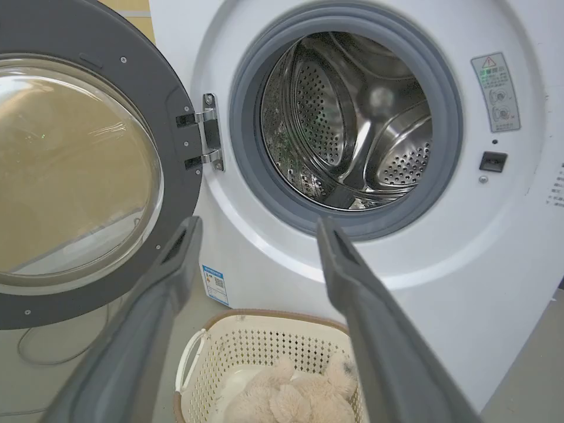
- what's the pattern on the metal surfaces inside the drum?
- small round holes
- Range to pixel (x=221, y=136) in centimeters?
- About 51.5 centimeters
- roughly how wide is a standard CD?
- A standard CD is 12 cm across.
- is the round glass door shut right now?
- No, it's swung open to the left.
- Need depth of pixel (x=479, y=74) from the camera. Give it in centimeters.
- About 30.6 centimeters
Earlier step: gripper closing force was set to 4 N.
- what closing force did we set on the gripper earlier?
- The gripper closing force was set to 4 N.
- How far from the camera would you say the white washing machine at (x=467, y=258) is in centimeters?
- About 38.3 centimeters
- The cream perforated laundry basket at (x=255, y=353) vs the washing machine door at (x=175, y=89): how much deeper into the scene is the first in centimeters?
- About 17.5 centimeters
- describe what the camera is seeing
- A gripper's two grey fingers point at an open white front-load washer, with a cream basket holding fluffy beige items below it.
